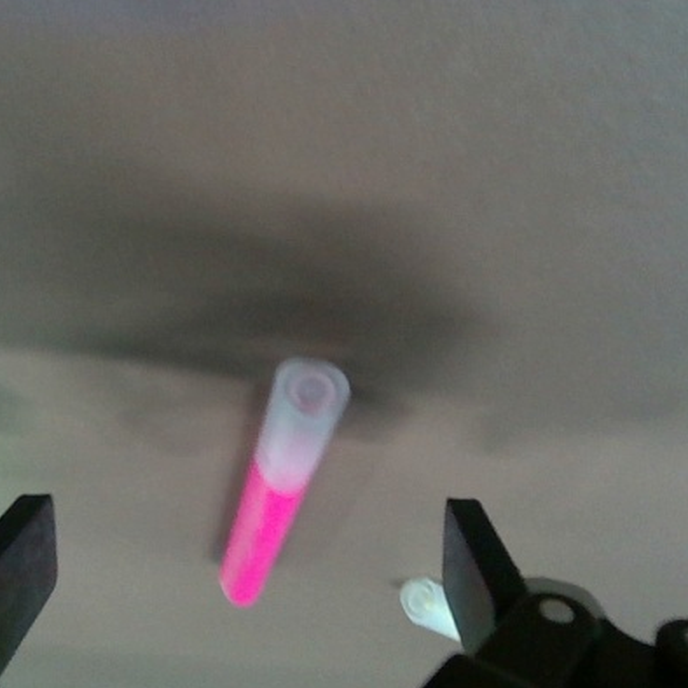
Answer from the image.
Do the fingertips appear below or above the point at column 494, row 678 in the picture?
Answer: above
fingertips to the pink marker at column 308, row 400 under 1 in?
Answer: no
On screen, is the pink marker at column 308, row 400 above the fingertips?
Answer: yes
